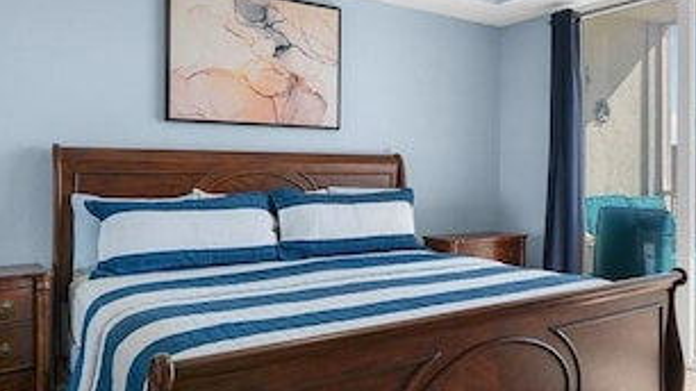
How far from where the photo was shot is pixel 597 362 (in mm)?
2301

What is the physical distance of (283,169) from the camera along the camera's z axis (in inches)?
159

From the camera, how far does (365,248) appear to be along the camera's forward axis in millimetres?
3586

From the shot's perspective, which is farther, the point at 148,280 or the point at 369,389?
the point at 148,280

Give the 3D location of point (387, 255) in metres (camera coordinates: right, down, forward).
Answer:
(0.23, 0.32, 3.54)

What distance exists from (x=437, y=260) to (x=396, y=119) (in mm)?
1484

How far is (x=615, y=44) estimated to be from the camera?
422 centimetres

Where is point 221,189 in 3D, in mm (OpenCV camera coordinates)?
(-660, -30, 3878)

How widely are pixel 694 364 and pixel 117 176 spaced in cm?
340

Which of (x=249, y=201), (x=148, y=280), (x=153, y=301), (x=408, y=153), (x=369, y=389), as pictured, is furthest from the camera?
(x=408, y=153)

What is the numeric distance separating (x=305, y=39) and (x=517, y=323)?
2598 millimetres

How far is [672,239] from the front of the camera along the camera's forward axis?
10.4 ft

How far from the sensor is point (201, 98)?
12.7 ft

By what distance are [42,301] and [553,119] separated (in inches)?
120

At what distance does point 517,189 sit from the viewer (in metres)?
4.80

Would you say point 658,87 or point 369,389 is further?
point 658,87

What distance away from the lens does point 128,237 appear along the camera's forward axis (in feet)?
10.4

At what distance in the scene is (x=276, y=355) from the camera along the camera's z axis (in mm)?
1655

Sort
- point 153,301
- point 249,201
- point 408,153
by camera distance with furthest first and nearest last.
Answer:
point 408,153 > point 249,201 > point 153,301

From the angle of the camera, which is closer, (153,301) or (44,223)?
(153,301)

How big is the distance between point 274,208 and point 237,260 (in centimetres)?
51

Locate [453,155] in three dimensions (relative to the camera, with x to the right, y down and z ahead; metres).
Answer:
(0.79, -0.29, 4.76)

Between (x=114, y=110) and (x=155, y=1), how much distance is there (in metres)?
0.62
